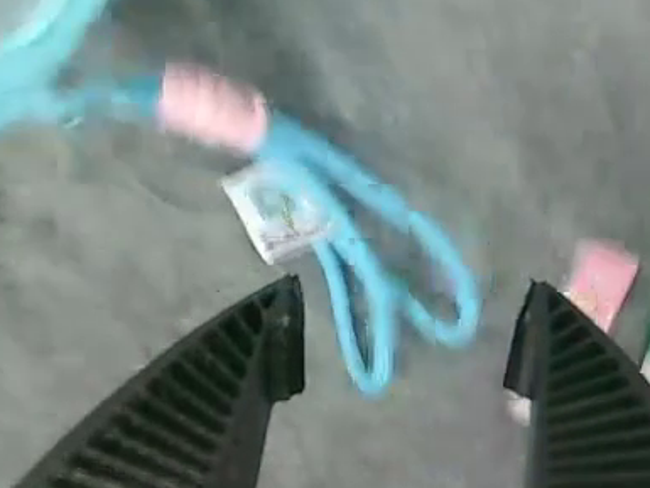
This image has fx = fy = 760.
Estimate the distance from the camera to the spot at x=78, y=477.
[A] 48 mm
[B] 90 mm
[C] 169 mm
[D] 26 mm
[B] 90 mm
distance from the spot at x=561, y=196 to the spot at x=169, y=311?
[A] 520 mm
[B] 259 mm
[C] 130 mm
[C] 130 mm
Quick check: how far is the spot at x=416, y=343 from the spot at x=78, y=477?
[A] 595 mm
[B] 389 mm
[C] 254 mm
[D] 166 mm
[D] 166 mm
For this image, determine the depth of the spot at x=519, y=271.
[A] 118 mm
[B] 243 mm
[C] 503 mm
[B] 243 mm
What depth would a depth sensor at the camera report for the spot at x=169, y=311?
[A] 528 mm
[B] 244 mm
[B] 244 mm
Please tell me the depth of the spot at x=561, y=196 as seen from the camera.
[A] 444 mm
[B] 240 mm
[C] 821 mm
[B] 240 mm
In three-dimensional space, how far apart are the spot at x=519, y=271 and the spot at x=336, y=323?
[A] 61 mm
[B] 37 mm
[A] 61 mm
